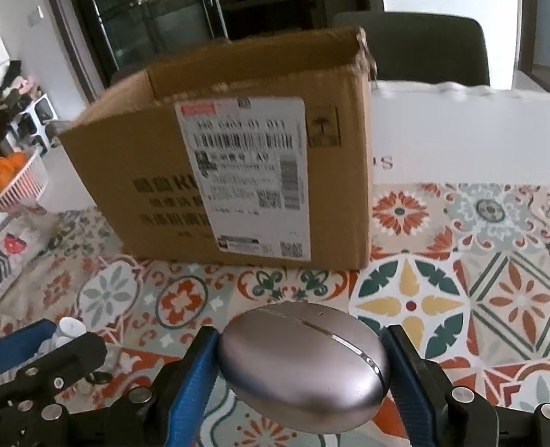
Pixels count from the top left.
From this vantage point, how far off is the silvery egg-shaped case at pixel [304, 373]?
3.4in
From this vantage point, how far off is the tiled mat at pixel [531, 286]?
7.4in
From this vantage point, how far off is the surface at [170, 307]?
10.1in
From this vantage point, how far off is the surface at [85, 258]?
13.2in
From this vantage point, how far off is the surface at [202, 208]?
8.9in
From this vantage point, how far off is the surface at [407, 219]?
10.6in
